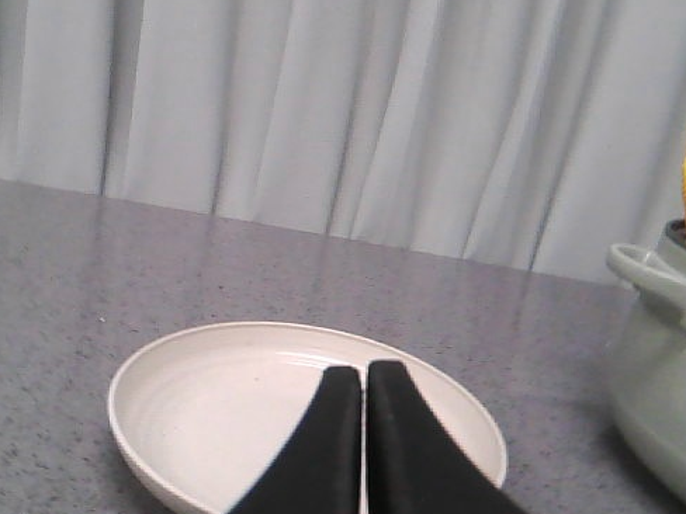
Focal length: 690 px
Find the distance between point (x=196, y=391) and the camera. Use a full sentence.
The depth of point (x=196, y=391) is 38.0 centimetres.
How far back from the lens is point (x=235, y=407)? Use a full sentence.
The estimated depth of point (x=235, y=407) from the camera is 37.6 centimetres.
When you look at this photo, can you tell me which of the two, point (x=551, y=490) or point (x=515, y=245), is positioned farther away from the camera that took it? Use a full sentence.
Of point (x=551, y=490) and point (x=515, y=245), the one sitting further away is point (x=515, y=245).
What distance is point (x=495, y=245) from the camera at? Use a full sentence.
Point (x=495, y=245) sits 79.4 centimetres from the camera.
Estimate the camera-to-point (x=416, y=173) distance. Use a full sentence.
Measured from the camera, point (x=416, y=173) is 77.3 centimetres away.
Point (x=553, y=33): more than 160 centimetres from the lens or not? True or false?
False
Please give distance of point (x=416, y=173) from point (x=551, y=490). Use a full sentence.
The real-world distance between point (x=416, y=173) and point (x=551, y=490) is approximately 45.4 centimetres.
